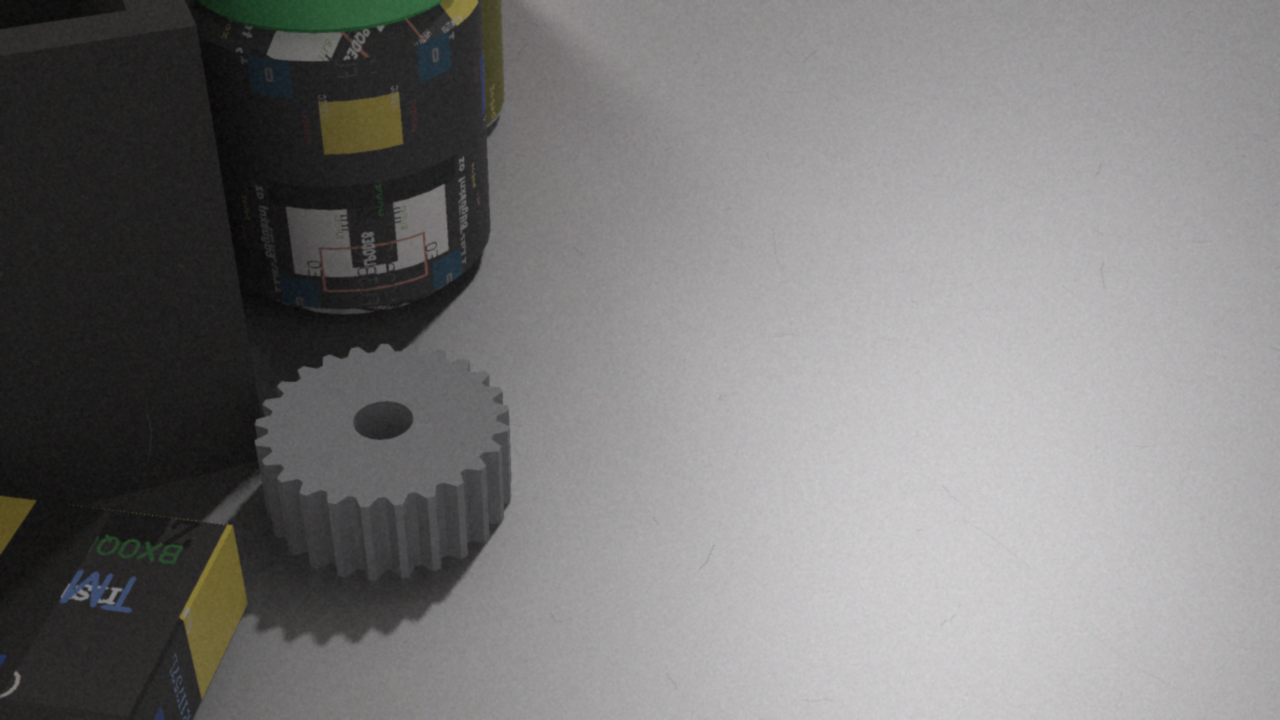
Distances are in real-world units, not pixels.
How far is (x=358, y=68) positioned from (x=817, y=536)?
0.539 feet

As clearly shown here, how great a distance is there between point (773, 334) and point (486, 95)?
0.141 metres

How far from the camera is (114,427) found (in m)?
0.369

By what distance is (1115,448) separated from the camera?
0.405m

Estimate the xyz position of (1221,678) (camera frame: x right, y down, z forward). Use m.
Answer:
(0.130, 0.071, 0.344)

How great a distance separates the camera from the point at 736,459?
39.8 cm

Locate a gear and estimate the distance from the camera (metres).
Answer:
[387, 482], 0.353 metres

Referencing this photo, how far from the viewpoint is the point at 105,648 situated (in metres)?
0.309

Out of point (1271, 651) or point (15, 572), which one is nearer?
point (15, 572)

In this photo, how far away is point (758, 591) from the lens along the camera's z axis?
1.186 feet

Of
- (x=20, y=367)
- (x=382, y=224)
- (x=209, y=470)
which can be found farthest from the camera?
(x=382, y=224)

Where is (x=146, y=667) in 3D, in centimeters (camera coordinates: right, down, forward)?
(-9.8, 6.1, 30.5)

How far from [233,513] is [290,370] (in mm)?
57

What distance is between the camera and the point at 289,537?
14.33 inches

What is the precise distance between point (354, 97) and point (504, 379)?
3.35 inches

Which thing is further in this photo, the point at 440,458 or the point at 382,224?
the point at 382,224

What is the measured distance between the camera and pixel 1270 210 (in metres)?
0.500

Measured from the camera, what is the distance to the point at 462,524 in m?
0.361
